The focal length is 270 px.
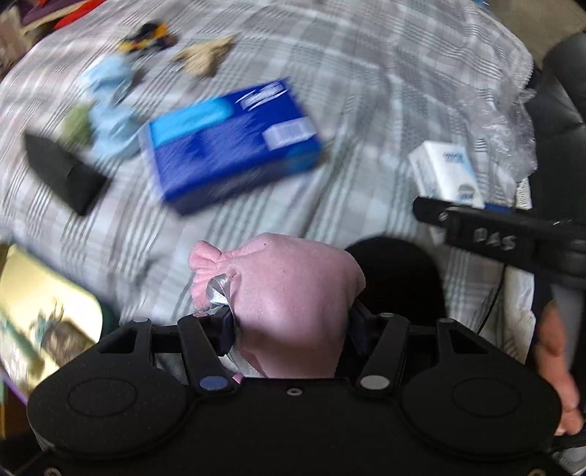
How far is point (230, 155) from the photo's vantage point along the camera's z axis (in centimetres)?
21.7

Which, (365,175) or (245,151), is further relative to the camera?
(365,175)

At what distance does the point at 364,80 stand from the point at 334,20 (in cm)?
25.1

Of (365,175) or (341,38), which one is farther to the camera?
(341,38)

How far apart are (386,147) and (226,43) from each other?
0.928 feet

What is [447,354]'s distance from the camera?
70 mm

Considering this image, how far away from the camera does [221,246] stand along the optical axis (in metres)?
0.26

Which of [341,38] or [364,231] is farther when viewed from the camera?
[341,38]

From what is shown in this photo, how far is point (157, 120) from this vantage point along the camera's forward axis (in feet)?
0.72

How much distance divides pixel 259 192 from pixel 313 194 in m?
0.06

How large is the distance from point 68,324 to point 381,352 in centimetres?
37.0

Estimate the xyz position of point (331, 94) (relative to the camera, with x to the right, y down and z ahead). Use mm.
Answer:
(47, -193, 326)

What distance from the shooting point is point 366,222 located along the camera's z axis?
0.28m

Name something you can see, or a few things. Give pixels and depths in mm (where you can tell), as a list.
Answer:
- yellow box (39,308)
- beige toy (205,54): 300 mm
- pink plush toy (289,293): 125 mm
- black-and-yellow toy (146,37): 304 mm
- light blue soft toy (110,109): 234 mm
- plaid bed cover (366,73): 355 mm

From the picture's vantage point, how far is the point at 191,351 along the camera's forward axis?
74 millimetres

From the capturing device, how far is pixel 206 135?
0.717ft

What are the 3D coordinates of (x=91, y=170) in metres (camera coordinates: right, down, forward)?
(-0.225, -0.076, 0.231)

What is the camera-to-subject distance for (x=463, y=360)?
64 mm
